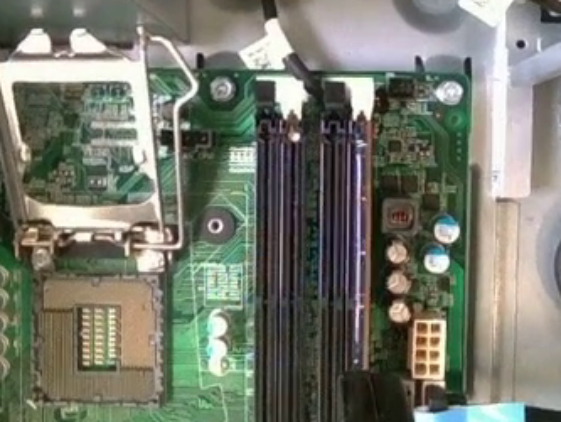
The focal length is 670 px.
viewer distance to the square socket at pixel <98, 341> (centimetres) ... 22.1
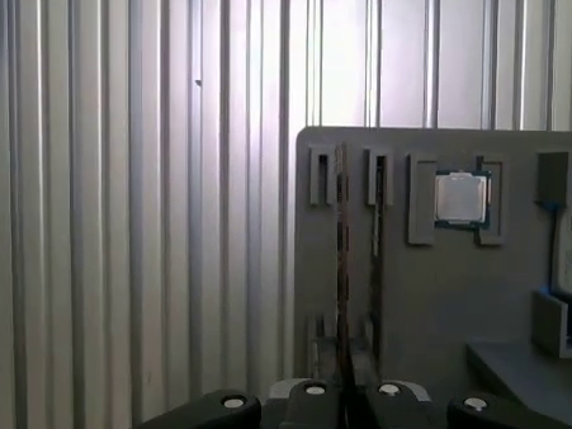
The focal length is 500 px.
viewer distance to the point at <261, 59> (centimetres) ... 33.0
